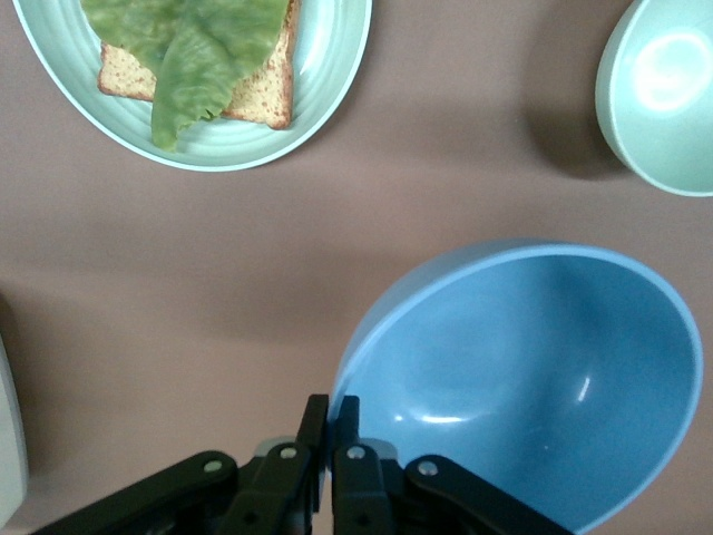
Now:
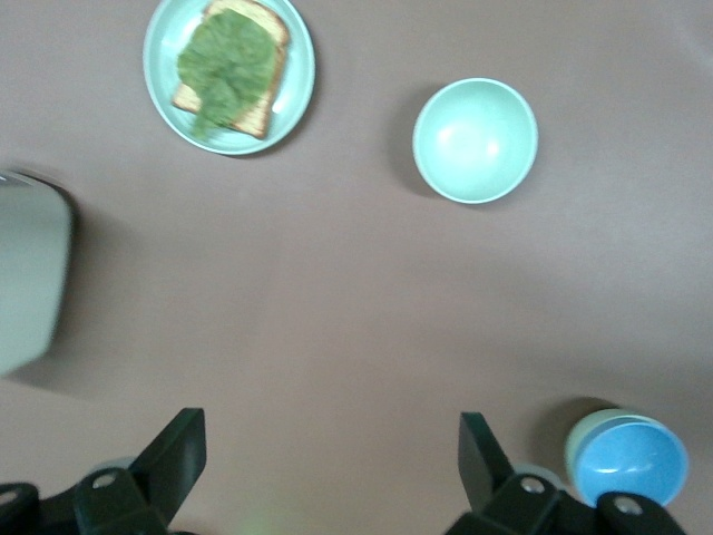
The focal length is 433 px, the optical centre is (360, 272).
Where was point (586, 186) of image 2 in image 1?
out of view
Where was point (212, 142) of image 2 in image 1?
[196, 149]
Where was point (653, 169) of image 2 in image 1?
out of view
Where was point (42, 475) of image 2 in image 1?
out of view
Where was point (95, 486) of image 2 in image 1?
on the gripper
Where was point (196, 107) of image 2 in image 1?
[149, 89]
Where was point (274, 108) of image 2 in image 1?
[300, 62]
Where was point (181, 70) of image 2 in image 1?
[95, 18]
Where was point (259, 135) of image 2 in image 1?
[280, 123]
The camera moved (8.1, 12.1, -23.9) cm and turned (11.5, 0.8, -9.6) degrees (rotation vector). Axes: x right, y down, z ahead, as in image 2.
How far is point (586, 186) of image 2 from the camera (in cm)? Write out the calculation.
Match in image 1: out of view, so can't triangulate
Depth ≈ 53.6 cm
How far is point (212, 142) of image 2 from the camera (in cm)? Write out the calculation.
Match in image 1: (196, 149)
Lens distortion: small
With the camera's turn undone = (196, 149) rotated by (-11.5, -0.8, 9.6) degrees = (211, 213)
Parallax in y = 213 - 142 = 71 px
Pixels from centre = 213 - 272 = -59 px
Depth = (focal length · move down - pixels from centre · move ahead) / parallax = (433 · 12.1 - (-59) · (-23.9)) / 71 = (5239.3 - 1410.1) / 71 = 3829.2 / 71 = 53.9 cm
